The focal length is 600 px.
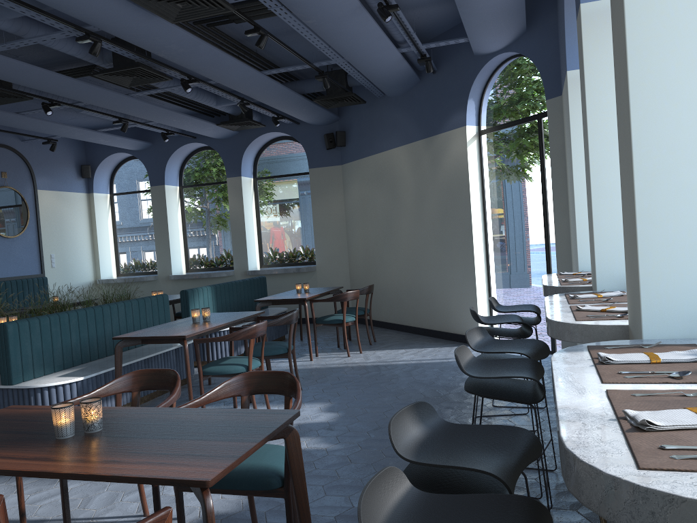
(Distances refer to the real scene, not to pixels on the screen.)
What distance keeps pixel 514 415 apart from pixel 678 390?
3312 mm

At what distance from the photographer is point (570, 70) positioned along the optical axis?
5034 millimetres

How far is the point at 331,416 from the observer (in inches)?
191

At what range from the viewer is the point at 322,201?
10.4 meters

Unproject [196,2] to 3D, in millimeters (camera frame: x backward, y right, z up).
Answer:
(-4928, -1242, 2114)

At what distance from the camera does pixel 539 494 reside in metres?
3.17

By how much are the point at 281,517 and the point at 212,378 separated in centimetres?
371

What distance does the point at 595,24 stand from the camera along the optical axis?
350 cm

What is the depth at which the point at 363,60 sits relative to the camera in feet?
22.1

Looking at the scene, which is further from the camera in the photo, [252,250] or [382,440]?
[252,250]

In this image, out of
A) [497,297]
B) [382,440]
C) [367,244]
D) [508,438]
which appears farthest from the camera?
[367,244]

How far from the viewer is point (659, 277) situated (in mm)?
2017

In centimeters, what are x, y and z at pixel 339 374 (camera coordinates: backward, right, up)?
(-635, -10, -119)

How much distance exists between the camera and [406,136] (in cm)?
843

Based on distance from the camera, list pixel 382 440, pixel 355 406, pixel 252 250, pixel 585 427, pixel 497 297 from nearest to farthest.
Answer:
pixel 585 427, pixel 382 440, pixel 355 406, pixel 497 297, pixel 252 250

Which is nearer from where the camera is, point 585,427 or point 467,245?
point 585,427

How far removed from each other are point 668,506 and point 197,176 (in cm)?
1142

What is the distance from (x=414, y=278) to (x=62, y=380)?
4966 millimetres

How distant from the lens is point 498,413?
4633mm

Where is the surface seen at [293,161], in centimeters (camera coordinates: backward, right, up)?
(-1102, -101, 183)

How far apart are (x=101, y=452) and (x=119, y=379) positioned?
1.25 m

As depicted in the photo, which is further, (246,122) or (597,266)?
(246,122)

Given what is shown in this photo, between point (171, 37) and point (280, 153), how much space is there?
215 inches
